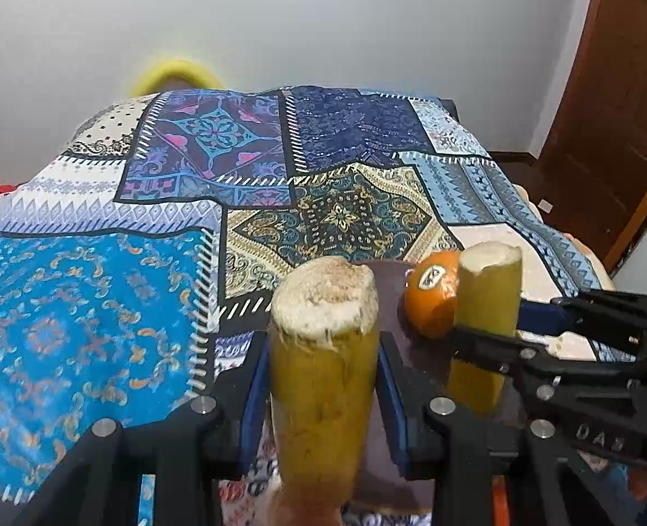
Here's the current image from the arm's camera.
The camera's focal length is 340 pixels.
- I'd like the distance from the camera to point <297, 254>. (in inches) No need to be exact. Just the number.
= 12
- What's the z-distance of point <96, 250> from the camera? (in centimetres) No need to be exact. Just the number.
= 26
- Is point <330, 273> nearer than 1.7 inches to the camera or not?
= no
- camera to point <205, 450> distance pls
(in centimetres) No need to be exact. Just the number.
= 7
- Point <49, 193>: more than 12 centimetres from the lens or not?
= yes
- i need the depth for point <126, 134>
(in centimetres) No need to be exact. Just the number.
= 35
